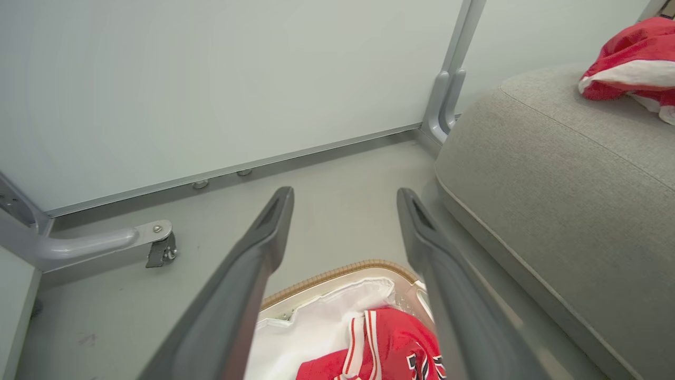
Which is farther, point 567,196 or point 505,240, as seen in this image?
point 505,240

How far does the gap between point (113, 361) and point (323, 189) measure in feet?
1.694

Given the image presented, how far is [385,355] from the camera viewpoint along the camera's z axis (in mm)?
294

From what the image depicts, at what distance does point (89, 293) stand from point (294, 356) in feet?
1.368

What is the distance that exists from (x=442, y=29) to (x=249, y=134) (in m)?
0.526

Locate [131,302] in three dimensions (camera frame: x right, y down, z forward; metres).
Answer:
(-0.379, 0.224, 0.450)

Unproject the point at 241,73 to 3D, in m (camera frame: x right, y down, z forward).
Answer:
(-0.181, -0.201, 0.477)

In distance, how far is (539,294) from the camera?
43.8 cm

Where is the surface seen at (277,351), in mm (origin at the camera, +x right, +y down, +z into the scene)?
(-86, 243, 357)

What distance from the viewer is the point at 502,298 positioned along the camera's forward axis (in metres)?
0.507

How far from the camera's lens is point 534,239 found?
404 mm

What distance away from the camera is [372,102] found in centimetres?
66.6

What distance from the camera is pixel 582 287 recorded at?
358 millimetres

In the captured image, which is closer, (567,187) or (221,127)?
(567,187)

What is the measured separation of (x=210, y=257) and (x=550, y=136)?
2.092ft

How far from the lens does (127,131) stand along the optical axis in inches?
17.77

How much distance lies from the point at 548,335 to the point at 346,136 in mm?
607

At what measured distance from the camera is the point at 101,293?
456 millimetres

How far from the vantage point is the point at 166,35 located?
38.8 cm

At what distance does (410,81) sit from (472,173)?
1.069 feet

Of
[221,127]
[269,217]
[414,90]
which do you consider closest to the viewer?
[269,217]

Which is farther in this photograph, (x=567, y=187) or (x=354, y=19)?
(x=354, y=19)

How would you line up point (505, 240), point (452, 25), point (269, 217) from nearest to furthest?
1. point (269, 217)
2. point (505, 240)
3. point (452, 25)
